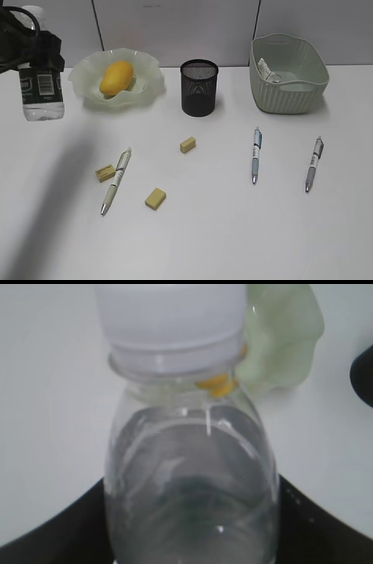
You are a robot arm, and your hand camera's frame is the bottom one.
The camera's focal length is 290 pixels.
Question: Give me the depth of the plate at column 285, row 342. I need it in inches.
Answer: 12.8

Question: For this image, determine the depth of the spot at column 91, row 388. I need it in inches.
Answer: 12.6

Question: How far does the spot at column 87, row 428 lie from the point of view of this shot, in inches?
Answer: 12.0

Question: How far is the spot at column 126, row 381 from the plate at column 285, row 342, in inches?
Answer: 7.3

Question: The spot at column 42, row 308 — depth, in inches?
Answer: 13.7

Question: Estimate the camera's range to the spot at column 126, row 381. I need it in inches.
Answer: 12.8

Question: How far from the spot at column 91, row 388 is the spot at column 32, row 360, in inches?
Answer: 3.0

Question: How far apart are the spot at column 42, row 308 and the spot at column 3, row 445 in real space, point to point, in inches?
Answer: 6.6

